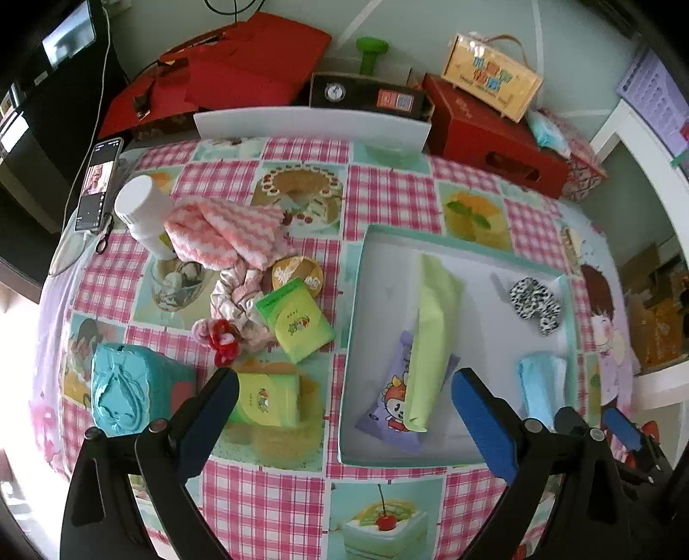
Prompt: depth from camera for the point at (416, 510)
[millimetres] No need to be exact.
Response: 192

Prompt: Depth reading at the point at (473, 306) (millimetres)? No need to be exact.
Response: 272

Prompt: Does the camera see the point at (137, 158) at a greater distance than the point at (309, 370)?
Response: yes

Prompt: Could you tell me how far apart the point at (416, 510) and the point at (355, 214) really are (millimetres)? No need to be exact.
Response: 336

Prompt: How far is the point at (355, 214) from me, looking through this camera (millimetres)? No need to be exact.
Response: 305

Prompt: Need depth of the point at (206, 485) from the camera. [millimetres] No need to be exact.
Response: 186

Prompt: So is the point at (278, 176) further from the camera than 700 millimeters, would you say?
Response: no

Prompt: Using depth, how far is the point at (473, 306) from the point at (278, 176) (millimetres)? No need to be exact.
Response: 289

